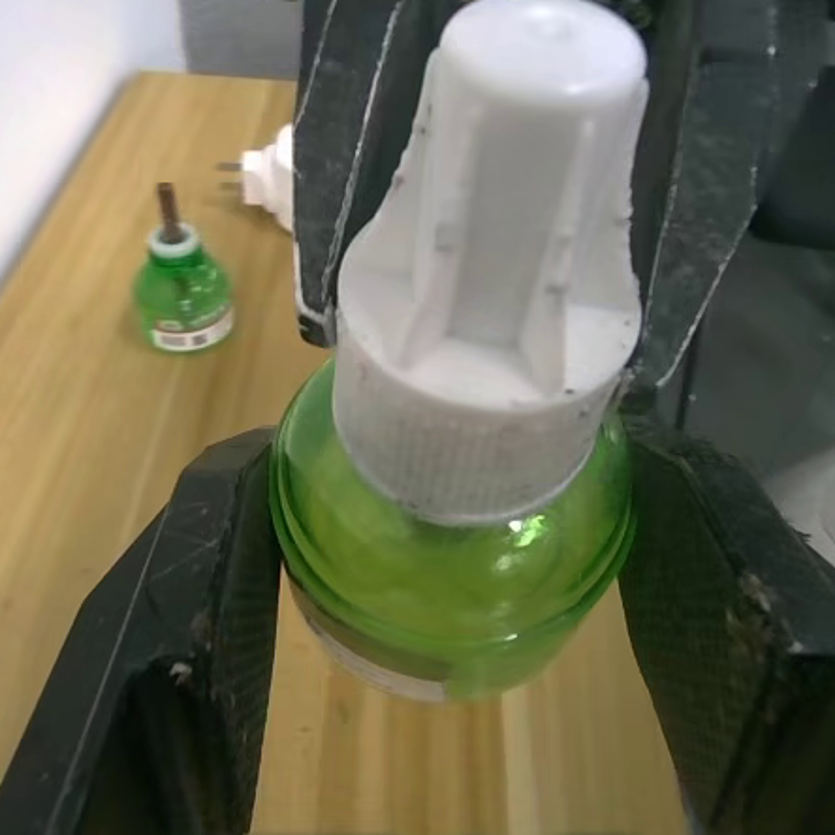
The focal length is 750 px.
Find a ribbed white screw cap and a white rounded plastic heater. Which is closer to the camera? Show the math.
Ribbed white screw cap: pixel (480, 488), depth ~ 6.5 cm
White rounded plastic heater: pixel (271, 172), depth ~ 40.4 cm
Compare the depths: 6.5 < 40.4
Closer to the camera: ribbed white screw cap
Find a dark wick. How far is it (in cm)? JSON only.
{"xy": [168, 207], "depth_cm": 30.8}
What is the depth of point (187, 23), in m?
0.626
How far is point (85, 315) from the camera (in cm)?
36.7
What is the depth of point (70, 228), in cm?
40.9
